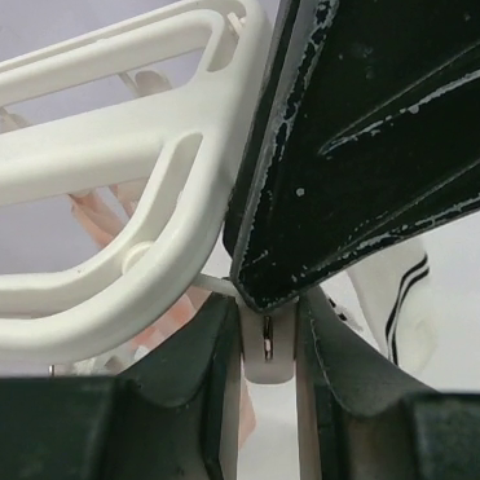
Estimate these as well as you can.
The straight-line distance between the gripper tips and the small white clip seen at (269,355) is 2.5 centimetres.
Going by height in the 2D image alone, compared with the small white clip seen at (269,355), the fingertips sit higher.
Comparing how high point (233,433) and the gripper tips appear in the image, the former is lower.
